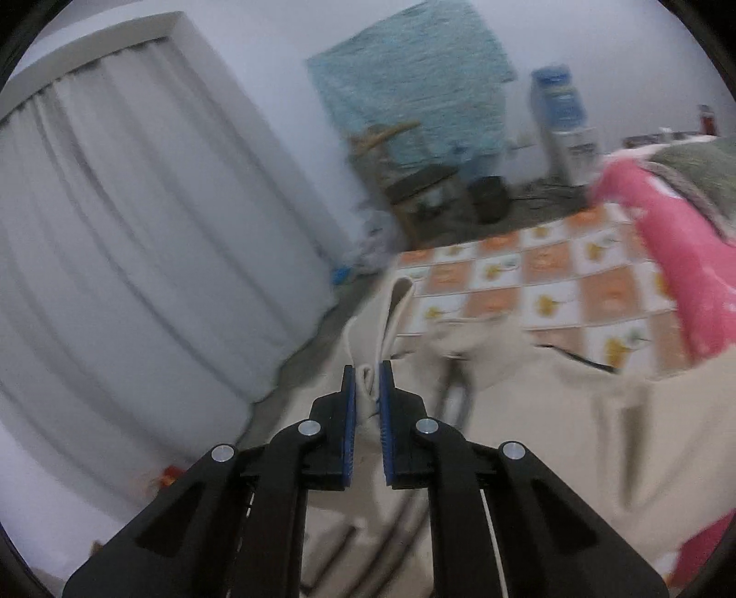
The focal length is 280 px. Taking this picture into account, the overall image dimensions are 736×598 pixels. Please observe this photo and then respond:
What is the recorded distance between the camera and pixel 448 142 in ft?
5.355

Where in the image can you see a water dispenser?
[561,120]

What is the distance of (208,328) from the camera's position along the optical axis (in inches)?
49.69

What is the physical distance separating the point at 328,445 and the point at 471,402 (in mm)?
274

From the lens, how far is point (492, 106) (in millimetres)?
1343

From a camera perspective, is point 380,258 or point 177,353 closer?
point 177,353

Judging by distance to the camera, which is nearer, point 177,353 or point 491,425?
point 491,425

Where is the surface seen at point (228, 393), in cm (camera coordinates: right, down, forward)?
(-71.0, 46.6, 131.5)

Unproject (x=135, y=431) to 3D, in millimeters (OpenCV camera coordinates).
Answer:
(-1089, 606, 917)

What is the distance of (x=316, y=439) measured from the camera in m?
0.076

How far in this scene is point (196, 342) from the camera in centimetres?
121.4

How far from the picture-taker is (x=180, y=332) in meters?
1.152

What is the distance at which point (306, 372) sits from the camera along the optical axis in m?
1.383

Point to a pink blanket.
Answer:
[667,258]

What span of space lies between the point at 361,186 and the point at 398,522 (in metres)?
2.144

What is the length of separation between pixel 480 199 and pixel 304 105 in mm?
1362

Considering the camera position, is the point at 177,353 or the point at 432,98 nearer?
the point at 177,353

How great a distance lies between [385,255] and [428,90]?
45.74 inches

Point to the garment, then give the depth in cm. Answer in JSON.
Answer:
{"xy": [575, 437], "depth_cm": 19.9}

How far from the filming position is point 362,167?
5.864ft

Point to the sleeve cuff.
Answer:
(368, 382)
